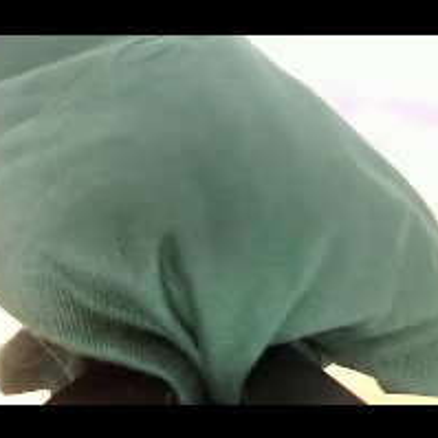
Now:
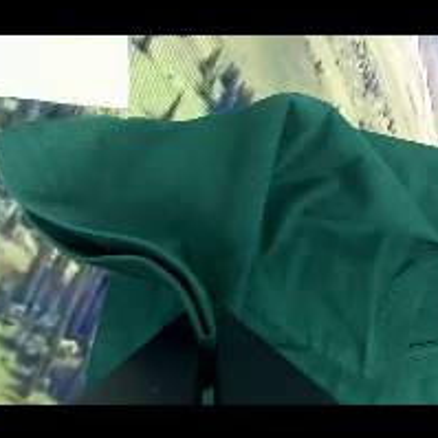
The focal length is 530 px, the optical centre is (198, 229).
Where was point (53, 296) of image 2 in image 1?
out of view
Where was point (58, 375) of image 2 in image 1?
out of view
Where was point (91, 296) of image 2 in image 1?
out of view
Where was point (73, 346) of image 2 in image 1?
out of view
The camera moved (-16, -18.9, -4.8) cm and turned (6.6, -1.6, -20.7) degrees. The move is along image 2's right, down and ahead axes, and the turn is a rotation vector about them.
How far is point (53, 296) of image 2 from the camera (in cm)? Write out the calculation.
In image 1: out of view, so can't triangulate
Depth by eye ≈ 26.6 cm
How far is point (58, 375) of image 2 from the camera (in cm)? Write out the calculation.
In image 1: out of view, so can't triangulate
Depth by eye ≈ 27.2 cm
